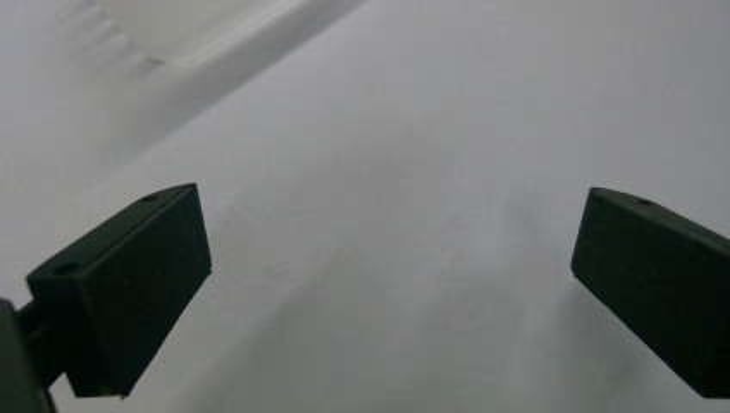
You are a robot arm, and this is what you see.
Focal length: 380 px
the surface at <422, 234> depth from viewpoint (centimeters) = 13
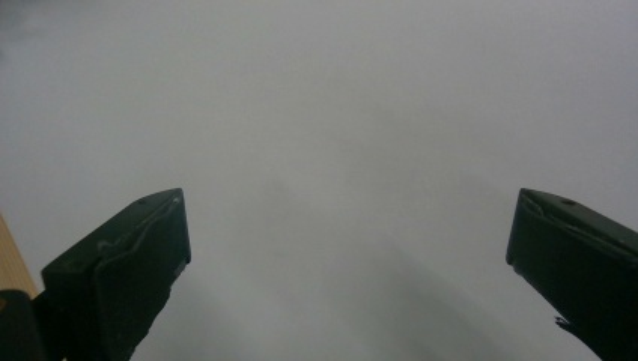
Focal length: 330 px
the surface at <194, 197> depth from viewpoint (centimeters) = 17
